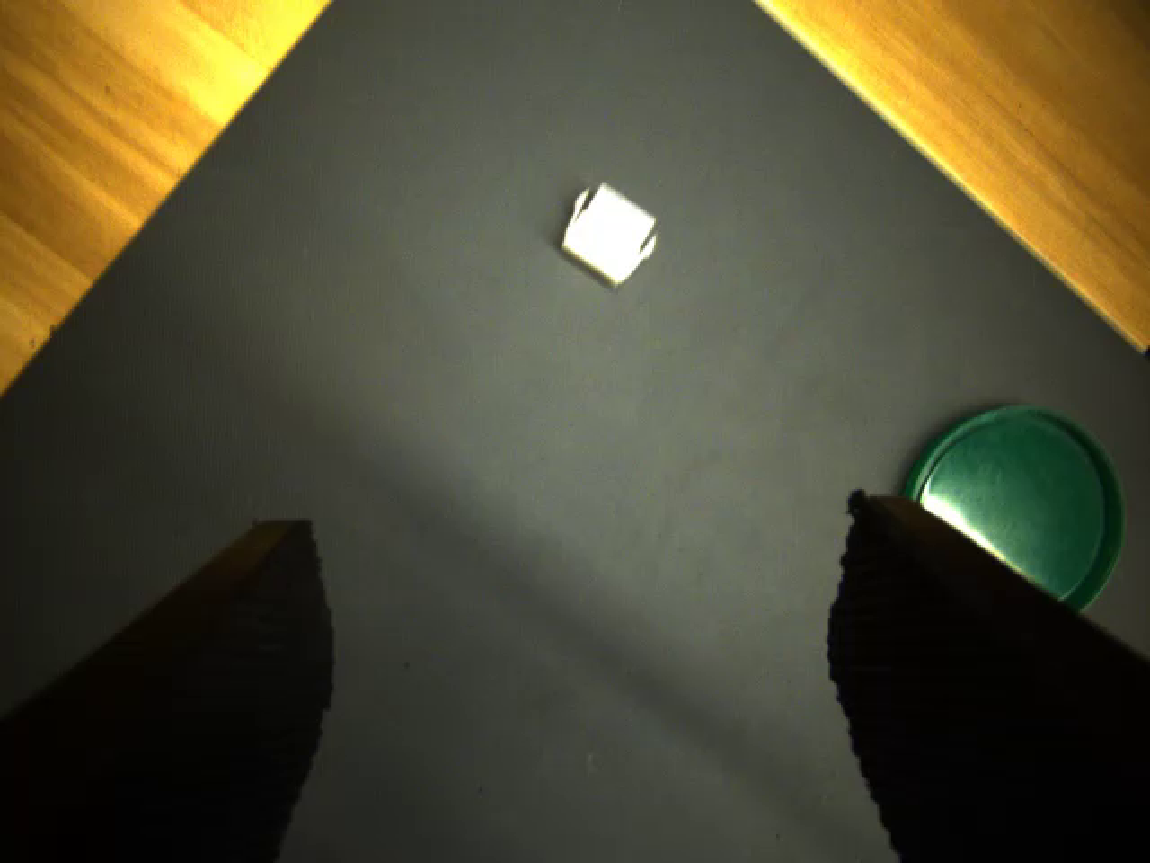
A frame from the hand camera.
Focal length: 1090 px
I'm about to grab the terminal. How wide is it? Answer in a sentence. The width of the terminal is 26 mm.
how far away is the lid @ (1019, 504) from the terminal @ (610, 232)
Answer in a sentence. The 3D distance between the terminal and the lid comes to 153 mm.
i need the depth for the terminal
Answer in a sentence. Judging by eye, the terminal is 304 mm from the camera.
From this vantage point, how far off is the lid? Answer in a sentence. Measured from the camera, the lid is 339 mm away.
